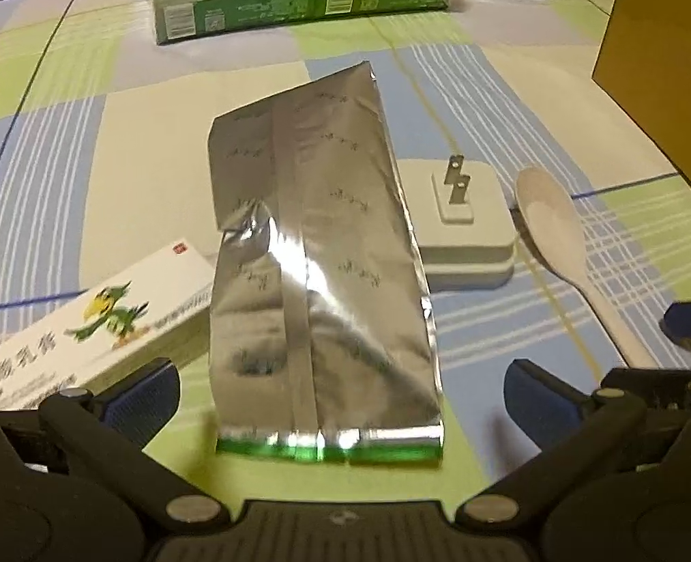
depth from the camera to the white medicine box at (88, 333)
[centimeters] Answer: Around 17.8cm.
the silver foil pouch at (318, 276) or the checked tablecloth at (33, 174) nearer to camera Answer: The silver foil pouch.
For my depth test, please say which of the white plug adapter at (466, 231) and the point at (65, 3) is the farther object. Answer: The point at (65, 3).
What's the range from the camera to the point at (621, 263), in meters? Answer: Around 0.247m.
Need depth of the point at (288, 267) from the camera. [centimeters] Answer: Around 17.8cm.
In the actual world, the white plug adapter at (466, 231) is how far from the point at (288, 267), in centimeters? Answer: Around 8.5cm.
